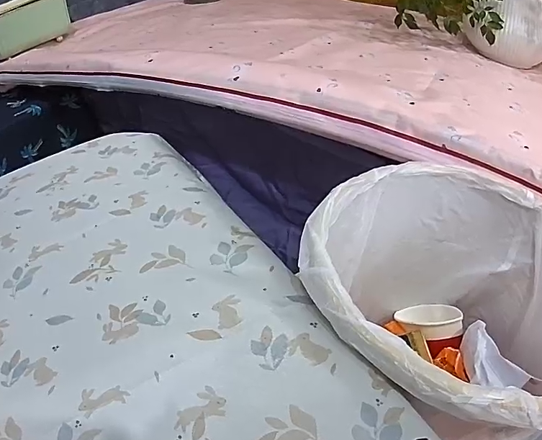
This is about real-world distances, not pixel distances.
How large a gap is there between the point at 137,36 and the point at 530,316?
2.535 ft

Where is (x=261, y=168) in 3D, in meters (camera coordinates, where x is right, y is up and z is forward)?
(-0.014, 0.085, 0.730)

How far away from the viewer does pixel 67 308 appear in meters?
0.271

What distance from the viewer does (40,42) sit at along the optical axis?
80.9 centimetres

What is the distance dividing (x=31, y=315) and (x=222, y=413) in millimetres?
156

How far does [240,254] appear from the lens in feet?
1.007

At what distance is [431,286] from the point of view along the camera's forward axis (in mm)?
444

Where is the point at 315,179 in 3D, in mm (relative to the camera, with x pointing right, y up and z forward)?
(67, 62, 668)

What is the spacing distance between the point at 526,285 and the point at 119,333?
0.358 meters

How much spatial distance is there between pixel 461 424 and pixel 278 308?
0.130m

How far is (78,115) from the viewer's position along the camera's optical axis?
30.79 inches

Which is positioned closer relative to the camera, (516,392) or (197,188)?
(516,392)

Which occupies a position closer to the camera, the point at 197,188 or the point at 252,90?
the point at 197,188

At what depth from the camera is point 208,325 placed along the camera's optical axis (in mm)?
256

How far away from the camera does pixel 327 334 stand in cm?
24.8

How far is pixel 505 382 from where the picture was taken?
0.297 metres

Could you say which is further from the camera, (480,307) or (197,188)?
(480,307)

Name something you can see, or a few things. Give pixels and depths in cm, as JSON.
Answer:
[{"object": "pale rabbit-and-leaf print cloth", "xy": [54, 356], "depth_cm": 24.0}]
